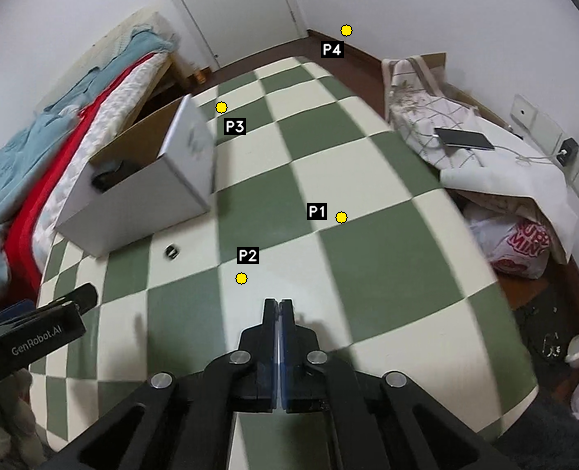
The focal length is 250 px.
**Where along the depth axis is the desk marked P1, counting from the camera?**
From the lens, the desk marked P1 is about 176 millimeters away.

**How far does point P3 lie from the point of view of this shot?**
Point P3 appears at a camera distance of 337 millimeters.

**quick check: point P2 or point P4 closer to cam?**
Of point P2 and point P4, the one in front from the camera's view is point P2.

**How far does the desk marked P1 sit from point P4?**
Measured point to point, point P4 and the desk marked P1 are 1635 millimeters apart.

